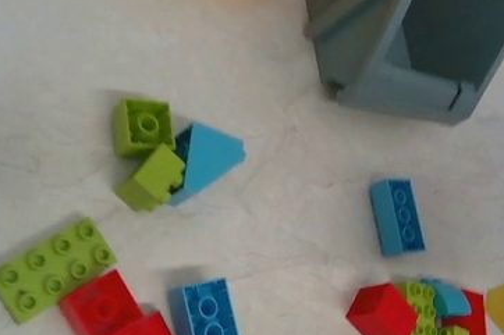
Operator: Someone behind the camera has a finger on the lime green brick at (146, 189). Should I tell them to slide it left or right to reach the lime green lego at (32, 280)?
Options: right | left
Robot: left
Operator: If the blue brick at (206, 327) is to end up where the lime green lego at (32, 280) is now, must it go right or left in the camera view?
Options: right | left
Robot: left
